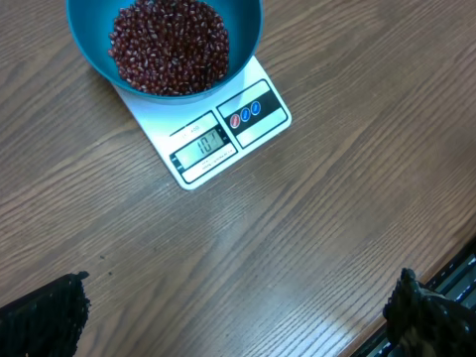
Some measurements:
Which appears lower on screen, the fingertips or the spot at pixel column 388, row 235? The fingertips
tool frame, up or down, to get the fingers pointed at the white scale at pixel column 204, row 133 Down
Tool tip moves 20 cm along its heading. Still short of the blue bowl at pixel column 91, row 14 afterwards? Yes
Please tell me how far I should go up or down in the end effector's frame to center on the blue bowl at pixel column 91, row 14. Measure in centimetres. 7.9 cm up
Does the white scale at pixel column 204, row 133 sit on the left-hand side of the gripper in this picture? Yes
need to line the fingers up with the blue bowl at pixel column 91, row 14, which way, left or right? Left
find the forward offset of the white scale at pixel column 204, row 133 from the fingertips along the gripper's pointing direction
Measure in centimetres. 27.1 cm
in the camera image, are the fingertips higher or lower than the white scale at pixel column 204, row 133 Lower
